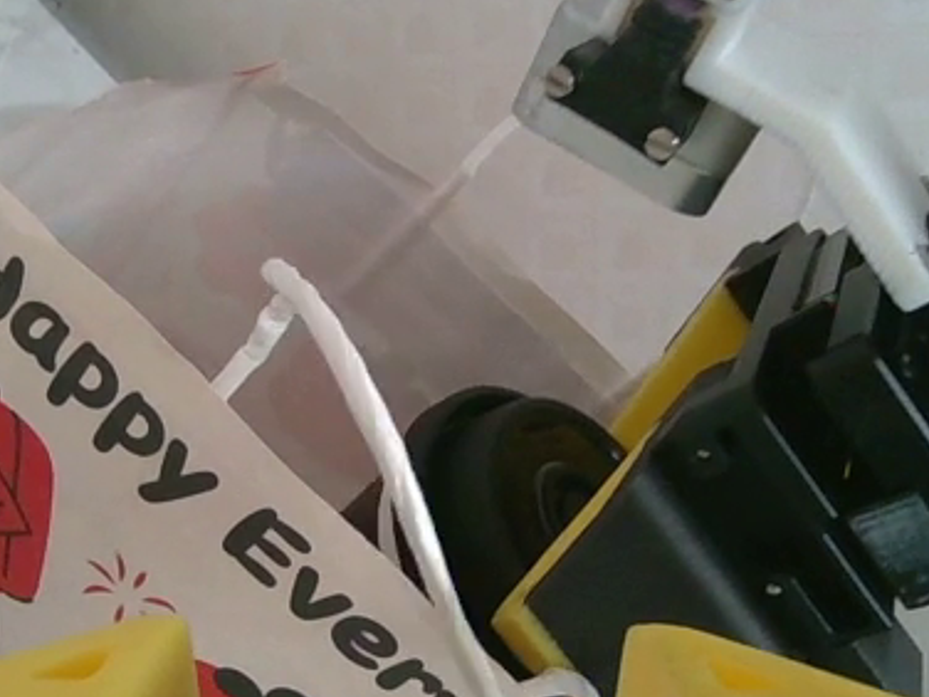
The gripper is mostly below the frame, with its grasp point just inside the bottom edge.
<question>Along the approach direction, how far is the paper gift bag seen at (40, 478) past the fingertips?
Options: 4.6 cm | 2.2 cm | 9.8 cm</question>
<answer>9.8 cm</answer>
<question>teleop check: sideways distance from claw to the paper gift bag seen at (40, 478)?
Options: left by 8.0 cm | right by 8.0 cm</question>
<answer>left by 8.0 cm</answer>
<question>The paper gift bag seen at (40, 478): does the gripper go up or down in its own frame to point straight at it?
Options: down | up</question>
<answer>down</answer>
